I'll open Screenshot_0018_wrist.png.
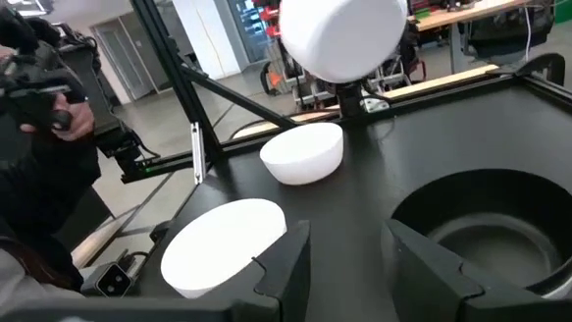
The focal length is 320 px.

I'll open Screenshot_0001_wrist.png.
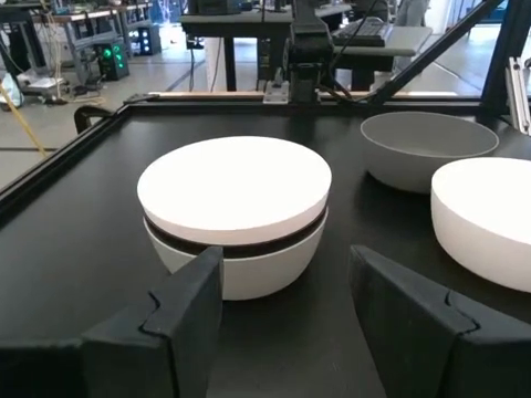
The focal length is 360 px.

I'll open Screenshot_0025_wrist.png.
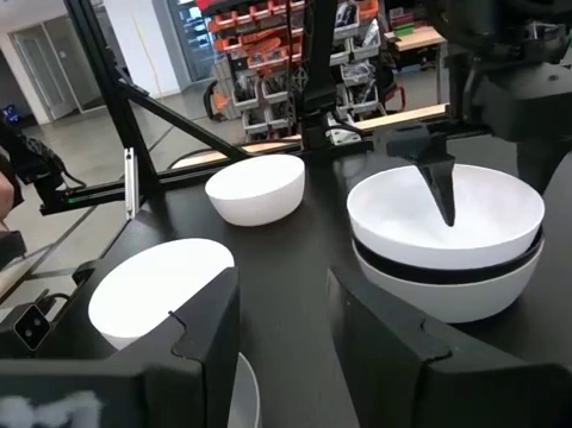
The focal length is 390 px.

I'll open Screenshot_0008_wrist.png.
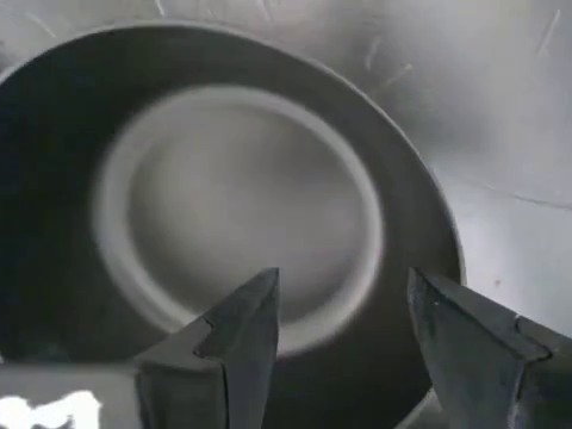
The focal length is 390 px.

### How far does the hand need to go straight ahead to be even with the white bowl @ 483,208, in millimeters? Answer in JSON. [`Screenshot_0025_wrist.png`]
{"result_mm": 236}

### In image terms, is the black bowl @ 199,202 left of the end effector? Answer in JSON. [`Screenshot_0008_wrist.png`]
{"result": true}

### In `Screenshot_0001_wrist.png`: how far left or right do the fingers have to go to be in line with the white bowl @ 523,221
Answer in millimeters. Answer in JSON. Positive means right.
{"right_mm": 255}

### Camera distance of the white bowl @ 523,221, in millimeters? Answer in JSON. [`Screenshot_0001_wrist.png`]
{"result_mm": 351}

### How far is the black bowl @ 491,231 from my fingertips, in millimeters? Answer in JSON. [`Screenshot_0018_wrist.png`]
{"result_mm": 310}

